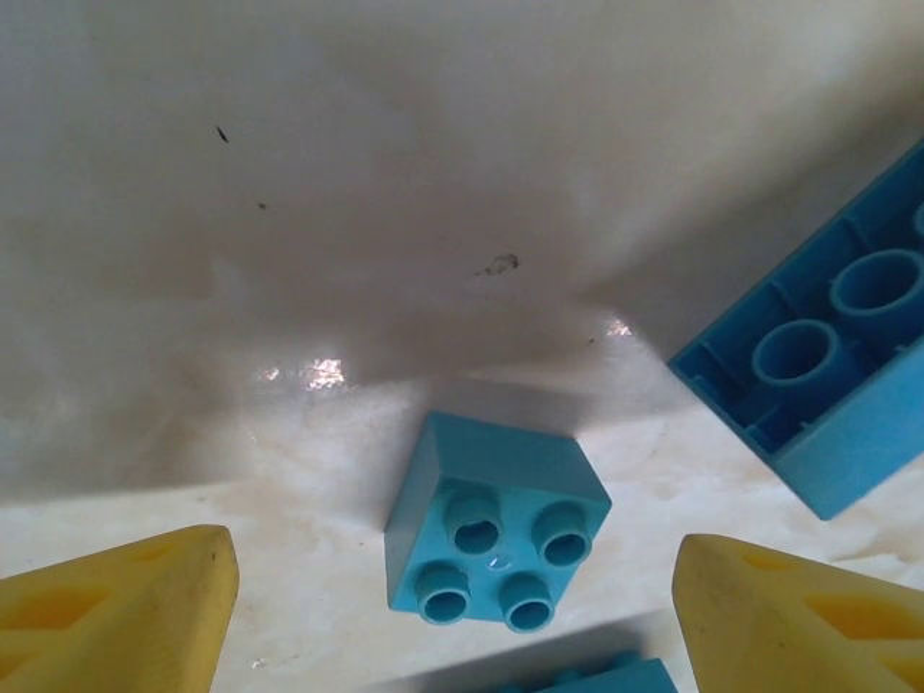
With respect to the fingertips, the larger blue lego near [838, 376] shows up on the right side of the frame.
To place the larger blue lego near [838, 376] at the small blue two-by-two lego near [498, 536], the robot would have to move it horizontally to the left in the image.
The small blue two-by-two lego near [498, 536] is the target; the vertical direction the larger blue lego near [838, 376] needs to travel in the image is down.
